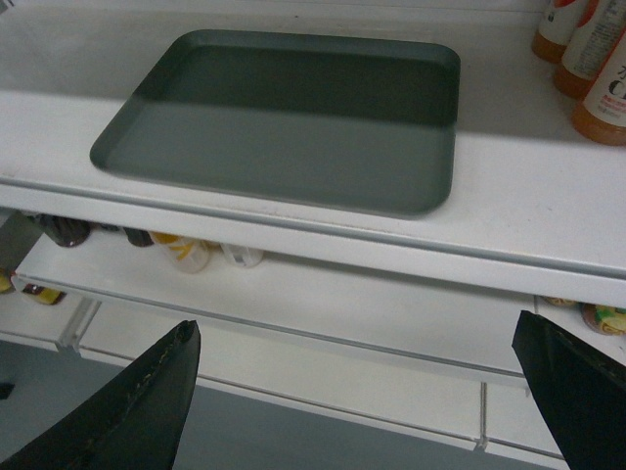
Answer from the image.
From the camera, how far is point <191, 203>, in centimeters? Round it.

36

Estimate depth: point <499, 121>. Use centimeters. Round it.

39

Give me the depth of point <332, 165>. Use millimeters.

362

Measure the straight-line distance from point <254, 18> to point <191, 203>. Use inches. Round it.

13

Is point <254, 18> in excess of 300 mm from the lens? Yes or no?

Yes

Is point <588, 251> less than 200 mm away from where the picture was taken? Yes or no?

No

